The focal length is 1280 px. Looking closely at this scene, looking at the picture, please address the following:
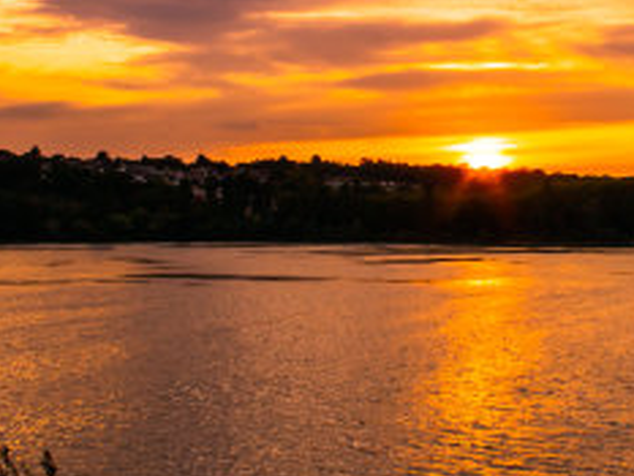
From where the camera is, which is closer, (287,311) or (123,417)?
(123,417)

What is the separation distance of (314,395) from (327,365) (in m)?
8.08

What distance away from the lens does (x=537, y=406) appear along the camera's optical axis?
123ft

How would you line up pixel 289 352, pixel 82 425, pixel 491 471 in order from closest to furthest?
pixel 491 471, pixel 82 425, pixel 289 352

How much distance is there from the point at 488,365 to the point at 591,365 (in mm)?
3931

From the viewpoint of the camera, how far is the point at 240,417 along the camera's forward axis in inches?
1440

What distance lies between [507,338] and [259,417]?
24866 mm

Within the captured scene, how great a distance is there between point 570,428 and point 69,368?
2216 centimetres

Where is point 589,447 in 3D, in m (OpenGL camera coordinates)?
(6.57, -5.09, -30.58)

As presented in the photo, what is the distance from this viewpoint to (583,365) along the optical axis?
4767 cm

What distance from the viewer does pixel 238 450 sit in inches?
1231

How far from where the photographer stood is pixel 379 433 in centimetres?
3330

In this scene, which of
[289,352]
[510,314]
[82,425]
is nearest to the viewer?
[82,425]

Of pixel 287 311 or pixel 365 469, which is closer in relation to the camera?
pixel 365 469

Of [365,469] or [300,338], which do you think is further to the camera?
[300,338]

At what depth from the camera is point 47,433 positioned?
3445 centimetres

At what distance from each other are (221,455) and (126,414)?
7.64 meters

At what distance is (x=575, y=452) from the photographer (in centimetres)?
2989

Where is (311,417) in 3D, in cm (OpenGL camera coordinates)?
(-13, -503, -3627)

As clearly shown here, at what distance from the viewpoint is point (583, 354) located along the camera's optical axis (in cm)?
5135

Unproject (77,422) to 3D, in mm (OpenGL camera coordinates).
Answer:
(-6468, -5053, -36189)

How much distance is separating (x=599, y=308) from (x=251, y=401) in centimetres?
4025

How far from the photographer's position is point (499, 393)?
4086cm
